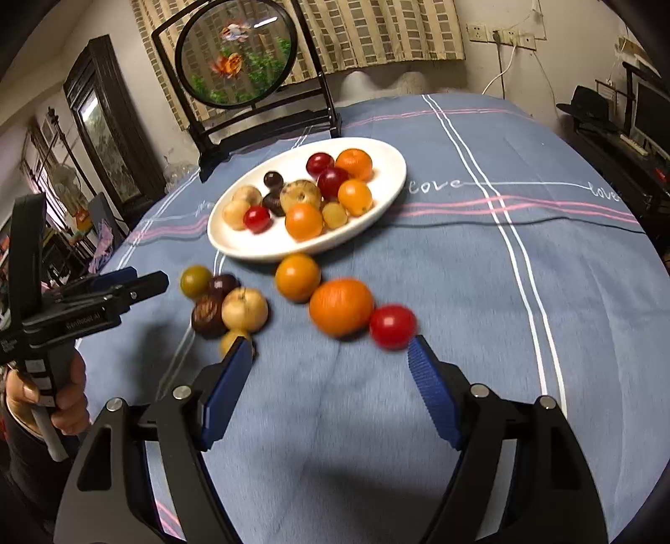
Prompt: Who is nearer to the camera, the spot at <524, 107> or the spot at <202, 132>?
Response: spot at <202, 132>

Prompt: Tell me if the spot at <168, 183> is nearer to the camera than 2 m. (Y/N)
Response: Y.

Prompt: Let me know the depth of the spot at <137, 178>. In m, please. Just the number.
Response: 1.219

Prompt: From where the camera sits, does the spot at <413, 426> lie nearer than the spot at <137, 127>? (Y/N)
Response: Y.

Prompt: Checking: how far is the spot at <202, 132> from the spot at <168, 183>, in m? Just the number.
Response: 0.939

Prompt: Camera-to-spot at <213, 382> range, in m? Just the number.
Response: 0.077

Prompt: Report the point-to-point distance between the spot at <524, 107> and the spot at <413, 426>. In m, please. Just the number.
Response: 1.340

